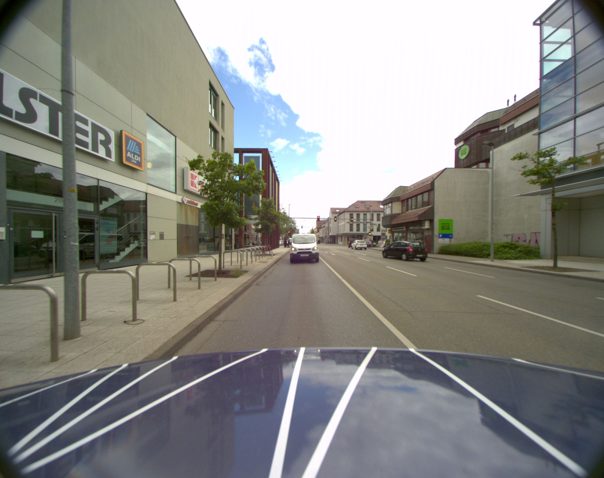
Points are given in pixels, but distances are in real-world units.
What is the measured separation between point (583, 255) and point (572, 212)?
3.03m

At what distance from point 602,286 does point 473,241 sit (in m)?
14.0

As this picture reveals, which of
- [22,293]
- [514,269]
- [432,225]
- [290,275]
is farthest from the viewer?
[432,225]

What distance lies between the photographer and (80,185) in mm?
7998

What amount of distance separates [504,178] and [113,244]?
35999 millimetres

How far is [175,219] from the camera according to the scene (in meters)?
13.6

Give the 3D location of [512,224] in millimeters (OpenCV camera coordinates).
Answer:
(19762, -1576, 20003)

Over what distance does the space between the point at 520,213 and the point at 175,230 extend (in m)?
28.5

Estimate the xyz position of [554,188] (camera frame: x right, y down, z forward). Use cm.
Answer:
(1526, -321, 1291)

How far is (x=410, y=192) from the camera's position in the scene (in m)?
26.6

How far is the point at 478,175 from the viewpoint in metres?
22.0

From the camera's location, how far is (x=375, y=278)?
8.29m

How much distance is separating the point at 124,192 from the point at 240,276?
22.9 feet

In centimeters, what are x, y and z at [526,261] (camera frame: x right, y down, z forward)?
(1388, 127, 1319)

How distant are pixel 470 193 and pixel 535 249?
8.83 metres

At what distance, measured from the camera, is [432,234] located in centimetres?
2275

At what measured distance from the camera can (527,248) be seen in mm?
15171

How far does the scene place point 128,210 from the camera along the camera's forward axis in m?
13.9

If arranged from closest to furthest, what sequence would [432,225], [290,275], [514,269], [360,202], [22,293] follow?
[22,293], [290,275], [514,269], [432,225], [360,202]

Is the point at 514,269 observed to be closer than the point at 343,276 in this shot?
No

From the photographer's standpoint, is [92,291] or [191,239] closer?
[92,291]

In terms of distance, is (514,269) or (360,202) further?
(360,202)

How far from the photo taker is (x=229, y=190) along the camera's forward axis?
8786mm
